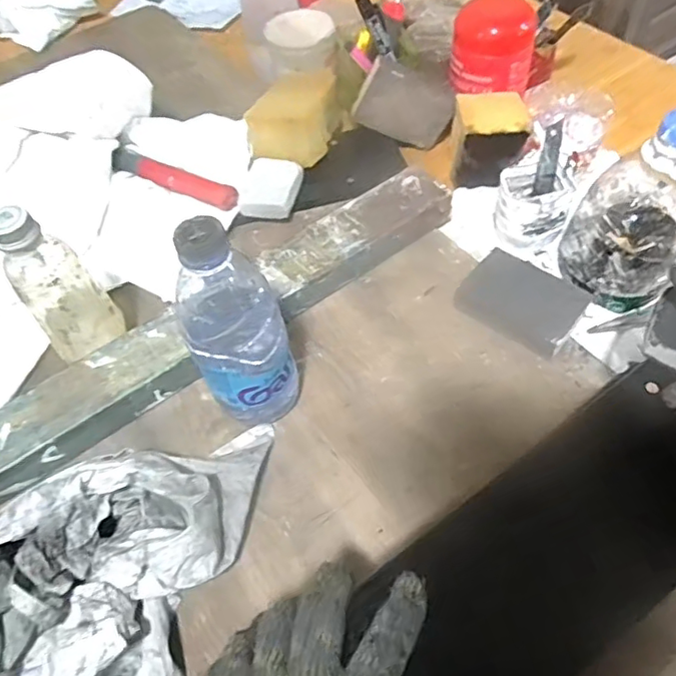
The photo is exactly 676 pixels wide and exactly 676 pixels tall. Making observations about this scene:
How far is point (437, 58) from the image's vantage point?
2.239 ft

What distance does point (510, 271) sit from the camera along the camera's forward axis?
1.818 feet

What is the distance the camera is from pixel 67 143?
2.076ft

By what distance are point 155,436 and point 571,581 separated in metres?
0.334

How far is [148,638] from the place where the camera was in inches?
14.89

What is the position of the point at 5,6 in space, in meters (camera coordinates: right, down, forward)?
(-0.486, -0.485, 0.859)

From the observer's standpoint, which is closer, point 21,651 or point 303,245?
point 21,651

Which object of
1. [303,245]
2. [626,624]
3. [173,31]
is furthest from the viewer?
[173,31]

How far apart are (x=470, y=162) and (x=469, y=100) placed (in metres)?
0.065

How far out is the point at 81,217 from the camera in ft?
2.000

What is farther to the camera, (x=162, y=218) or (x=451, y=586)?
(x=162, y=218)

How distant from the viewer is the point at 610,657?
385 mm

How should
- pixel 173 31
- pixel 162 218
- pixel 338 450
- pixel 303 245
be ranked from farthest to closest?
pixel 173 31, pixel 162 218, pixel 303 245, pixel 338 450

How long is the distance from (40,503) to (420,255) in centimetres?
39.1

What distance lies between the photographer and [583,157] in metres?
0.605

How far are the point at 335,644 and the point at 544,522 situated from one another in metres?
0.200

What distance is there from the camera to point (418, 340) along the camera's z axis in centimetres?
52.6

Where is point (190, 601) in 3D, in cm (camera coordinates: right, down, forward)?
(-10.4, 18.6, 41.5)

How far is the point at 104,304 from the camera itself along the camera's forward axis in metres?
0.493

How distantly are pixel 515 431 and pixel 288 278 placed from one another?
0.233 meters

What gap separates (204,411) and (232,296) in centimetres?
16.7

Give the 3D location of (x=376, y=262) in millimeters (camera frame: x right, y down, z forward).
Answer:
(36, -72, 563)

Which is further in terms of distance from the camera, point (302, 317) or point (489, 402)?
point (302, 317)
